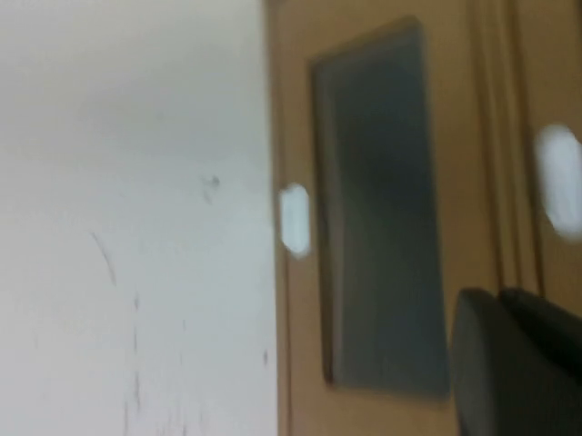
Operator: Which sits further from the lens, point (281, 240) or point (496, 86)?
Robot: point (281, 240)
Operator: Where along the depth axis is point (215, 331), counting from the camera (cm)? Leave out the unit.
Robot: 30.5
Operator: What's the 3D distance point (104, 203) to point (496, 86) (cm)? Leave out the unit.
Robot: 19.1
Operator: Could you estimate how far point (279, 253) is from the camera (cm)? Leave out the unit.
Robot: 34.8
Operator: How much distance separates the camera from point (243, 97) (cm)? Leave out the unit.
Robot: 34.8
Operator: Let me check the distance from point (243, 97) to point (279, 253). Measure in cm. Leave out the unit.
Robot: 10.2
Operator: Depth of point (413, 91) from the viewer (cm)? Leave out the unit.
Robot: 28.8
